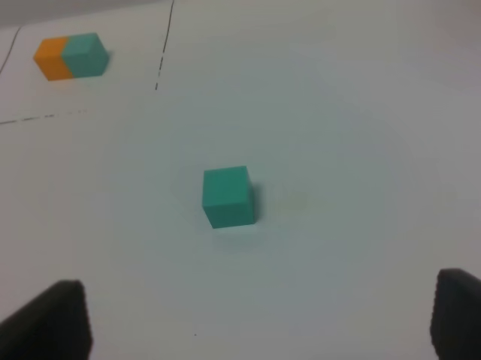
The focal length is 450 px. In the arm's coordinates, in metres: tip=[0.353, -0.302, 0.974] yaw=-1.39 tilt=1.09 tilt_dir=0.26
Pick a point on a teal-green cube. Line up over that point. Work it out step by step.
Teal-green cube: at (228, 195)
Going straight down, the gripper lands: below the picture
Error right in the picture: about -0.045 m
Error up in the picture: about 0.198 m
Picture right, in the arm's axes = (cos(yaw), sin(yaw)) = (cos(-1.39), sin(-1.39)) = (0.180, -0.984)
Picture up, in the arm's axes = (-sin(yaw), cos(yaw)) = (0.984, 0.180)
Move = error right * picture right + error up * picture up = -0.045 * (0.180, -0.984) + 0.198 * (0.984, 0.180) = (0.187, 0.080) m
Target = tip + move = (0.353, -0.302) + (0.187, 0.080) = (0.540, -0.222) m
Length of the move = sqrt(0.187^2 + 0.080^2) = 0.203 m
Lined up before moving (within 0.02 m)? 0.203 >= 0.02, so no
